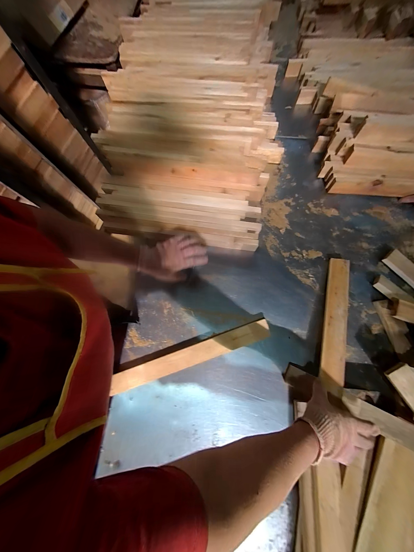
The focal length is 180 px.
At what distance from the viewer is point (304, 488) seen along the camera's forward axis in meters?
0.402

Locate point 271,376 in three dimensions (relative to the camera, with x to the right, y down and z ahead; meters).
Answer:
(0.182, 0.286, 0.511)

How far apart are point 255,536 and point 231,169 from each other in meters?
0.980

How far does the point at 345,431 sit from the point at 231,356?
0.273 meters

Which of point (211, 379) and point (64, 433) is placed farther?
point (211, 379)

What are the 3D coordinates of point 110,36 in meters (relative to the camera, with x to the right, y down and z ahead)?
(-0.505, -1.253, 0.943)

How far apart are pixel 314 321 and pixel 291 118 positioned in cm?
88.9

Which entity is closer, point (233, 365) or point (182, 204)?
point (233, 365)

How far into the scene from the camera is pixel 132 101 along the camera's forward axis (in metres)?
0.673

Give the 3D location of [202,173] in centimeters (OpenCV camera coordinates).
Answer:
(-1.5, -33.7, 59.1)

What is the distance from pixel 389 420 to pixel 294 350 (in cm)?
22.8

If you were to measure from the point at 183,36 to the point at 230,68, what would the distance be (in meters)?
0.317

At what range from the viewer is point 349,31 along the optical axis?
816 millimetres

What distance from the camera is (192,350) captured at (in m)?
0.510

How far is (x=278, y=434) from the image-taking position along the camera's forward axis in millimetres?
322

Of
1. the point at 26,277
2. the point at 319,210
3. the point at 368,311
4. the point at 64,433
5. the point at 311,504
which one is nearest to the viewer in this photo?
the point at 64,433

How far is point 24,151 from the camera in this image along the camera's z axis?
78.3 cm

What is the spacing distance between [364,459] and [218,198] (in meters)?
0.805

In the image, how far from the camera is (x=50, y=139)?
2.875ft

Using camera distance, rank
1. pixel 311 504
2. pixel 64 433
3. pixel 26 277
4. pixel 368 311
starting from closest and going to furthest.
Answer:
pixel 64 433 < pixel 26 277 < pixel 311 504 < pixel 368 311

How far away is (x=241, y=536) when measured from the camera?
20.8cm

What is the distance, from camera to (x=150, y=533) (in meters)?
0.158

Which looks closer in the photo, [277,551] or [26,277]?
[26,277]
